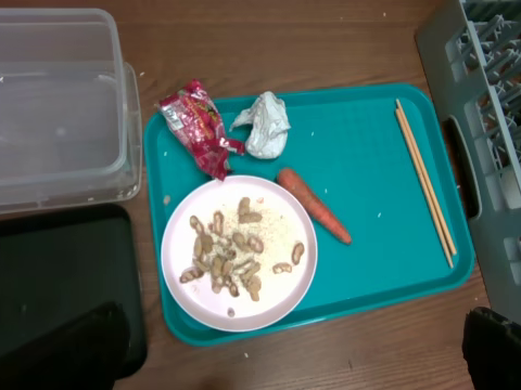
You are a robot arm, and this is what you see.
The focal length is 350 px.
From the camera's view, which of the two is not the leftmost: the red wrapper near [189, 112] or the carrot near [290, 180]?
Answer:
the carrot
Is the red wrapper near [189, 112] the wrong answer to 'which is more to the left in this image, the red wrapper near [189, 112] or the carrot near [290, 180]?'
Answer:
no
